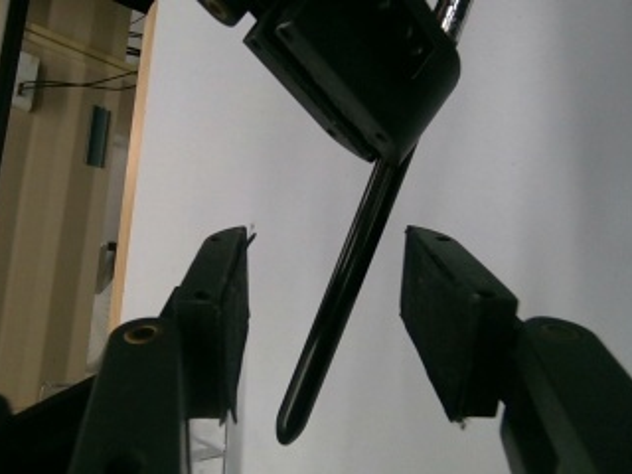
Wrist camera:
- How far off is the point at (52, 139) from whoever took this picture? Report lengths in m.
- Approximately 1.316 m.
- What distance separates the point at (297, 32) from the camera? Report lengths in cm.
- Approximately 7.6 cm.
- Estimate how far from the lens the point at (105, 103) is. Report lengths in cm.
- Approximately 145.9 cm.
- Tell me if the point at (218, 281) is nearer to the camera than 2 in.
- No.
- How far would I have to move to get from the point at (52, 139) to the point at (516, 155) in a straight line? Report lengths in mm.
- Approximately 1503 mm.
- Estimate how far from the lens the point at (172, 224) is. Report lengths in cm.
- Approximately 37.8 cm.
